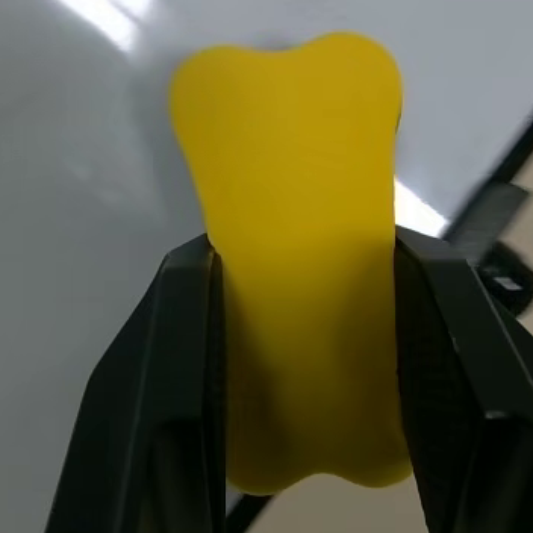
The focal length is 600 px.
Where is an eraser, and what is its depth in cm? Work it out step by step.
Position in the image: (296, 246)
Endpoints: (280, 50), (329, 473)
Apparent span = sqrt((329 - 280)**2 + (473 - 50)**2) = 426 px
True span ~ 6.3 cm
Distance = focal length * true span / apparent span = 600 * 6.3 / 426 = 8.9 cm
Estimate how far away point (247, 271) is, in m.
0.087
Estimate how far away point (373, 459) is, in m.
0.087
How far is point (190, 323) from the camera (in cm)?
7.0
